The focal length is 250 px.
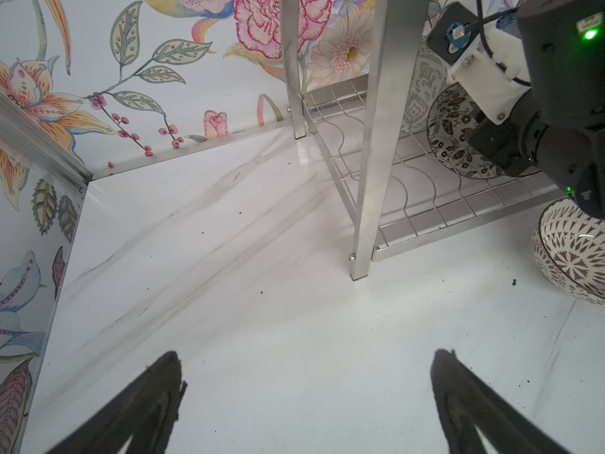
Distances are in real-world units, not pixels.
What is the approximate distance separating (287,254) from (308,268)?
3.5cm

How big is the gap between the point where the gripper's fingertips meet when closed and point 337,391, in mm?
214

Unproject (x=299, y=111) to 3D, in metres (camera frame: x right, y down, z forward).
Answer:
(-0.005, -0.178, 0.414)

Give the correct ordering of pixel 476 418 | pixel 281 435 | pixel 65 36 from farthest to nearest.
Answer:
1. pixel 65 36
2. pixel 281 435
3. pixel 476 418

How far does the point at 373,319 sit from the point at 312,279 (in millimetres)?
86

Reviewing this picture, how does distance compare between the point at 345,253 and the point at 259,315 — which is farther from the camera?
the point at 345,253

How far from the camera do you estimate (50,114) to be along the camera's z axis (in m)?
0.414

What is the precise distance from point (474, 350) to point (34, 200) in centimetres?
66.3

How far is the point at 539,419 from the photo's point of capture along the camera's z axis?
0.795 ft

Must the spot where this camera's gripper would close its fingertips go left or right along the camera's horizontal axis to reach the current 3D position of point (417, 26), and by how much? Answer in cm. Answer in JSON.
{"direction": "right", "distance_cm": 4.7}

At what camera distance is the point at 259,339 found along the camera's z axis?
1.005 feet

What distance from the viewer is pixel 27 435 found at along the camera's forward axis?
0.946ft

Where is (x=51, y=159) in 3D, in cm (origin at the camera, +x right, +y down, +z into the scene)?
(-42.9, -10.8, 44.0)

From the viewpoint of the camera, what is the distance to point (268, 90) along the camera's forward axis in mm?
473

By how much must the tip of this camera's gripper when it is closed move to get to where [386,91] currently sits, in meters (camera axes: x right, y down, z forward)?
(0.041, -0.111, 0.029)

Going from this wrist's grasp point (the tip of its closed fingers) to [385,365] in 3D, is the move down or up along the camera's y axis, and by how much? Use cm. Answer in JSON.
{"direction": "down", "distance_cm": 9.1}

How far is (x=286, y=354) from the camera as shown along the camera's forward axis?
0.968 ft

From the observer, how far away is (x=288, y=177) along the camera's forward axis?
41.9 cm

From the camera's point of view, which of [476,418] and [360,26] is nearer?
[476,418]

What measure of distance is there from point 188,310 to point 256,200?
0.570 feet

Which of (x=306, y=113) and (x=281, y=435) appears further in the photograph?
(x=306, y=113)

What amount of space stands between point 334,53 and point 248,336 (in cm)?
45.5

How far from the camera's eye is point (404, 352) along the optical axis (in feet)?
0.922

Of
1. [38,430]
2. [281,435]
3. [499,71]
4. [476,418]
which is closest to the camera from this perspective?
[476,418]

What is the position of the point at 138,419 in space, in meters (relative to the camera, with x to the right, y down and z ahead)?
(-0.046, 0.051, 0.074)

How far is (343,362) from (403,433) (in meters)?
0.078

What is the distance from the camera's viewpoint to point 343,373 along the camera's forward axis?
27.9cm
